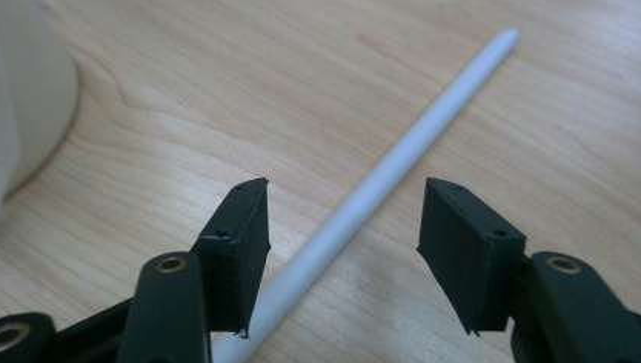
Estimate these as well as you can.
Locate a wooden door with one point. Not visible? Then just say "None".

None

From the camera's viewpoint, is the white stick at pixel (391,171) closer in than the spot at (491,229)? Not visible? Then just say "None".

no

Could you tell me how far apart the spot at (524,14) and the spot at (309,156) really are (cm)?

~17.0cm

